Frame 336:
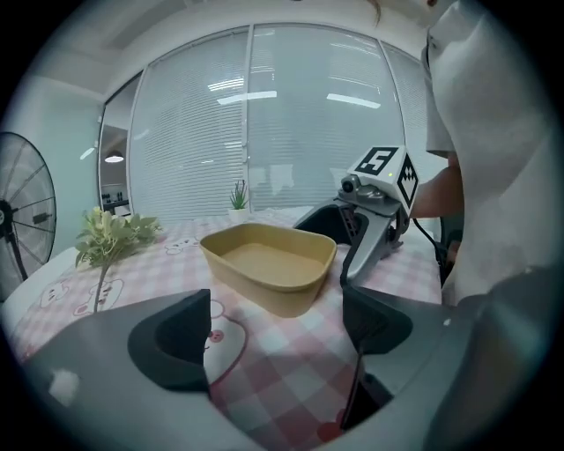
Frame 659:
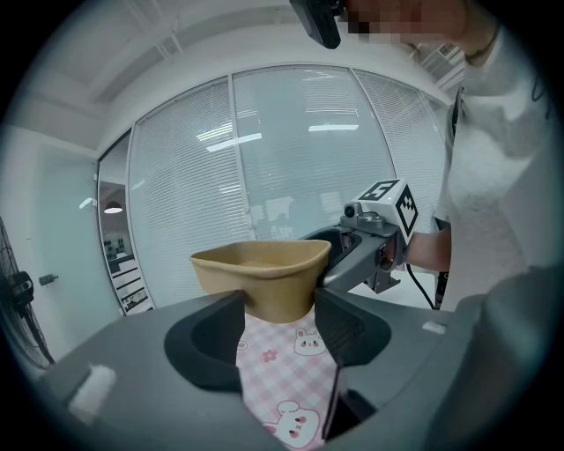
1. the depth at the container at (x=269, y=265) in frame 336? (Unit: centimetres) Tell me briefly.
18.1 centimeters, roughly.
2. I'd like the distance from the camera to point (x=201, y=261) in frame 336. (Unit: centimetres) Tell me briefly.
Roughly 20.0 centimeters from the viewpoint.
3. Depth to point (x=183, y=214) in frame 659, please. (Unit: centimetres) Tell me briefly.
Estimated at 81.0 centimeters.
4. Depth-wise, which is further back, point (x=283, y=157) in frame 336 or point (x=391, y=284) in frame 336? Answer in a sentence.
That's point (x=283, y=157) in frame 336.
